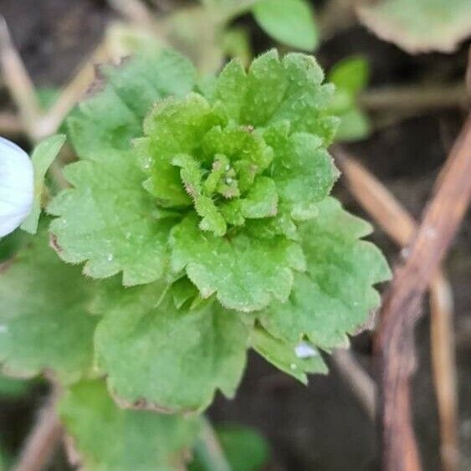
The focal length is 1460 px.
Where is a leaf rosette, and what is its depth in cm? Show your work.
Position in the image: (201, 179)
Edges: (55, 234), (336, 124)
Size in the image = √((336 - 55)² + (234 - 124)²) = 302 px
Actual size ≈ 2.4 cm
Distance from the camera = focal length × actual size / size in the image = 1460 × 2.4 / 302 = 11.6 cm
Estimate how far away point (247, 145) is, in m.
0.115
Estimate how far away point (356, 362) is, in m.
0.164
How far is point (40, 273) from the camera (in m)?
0.129
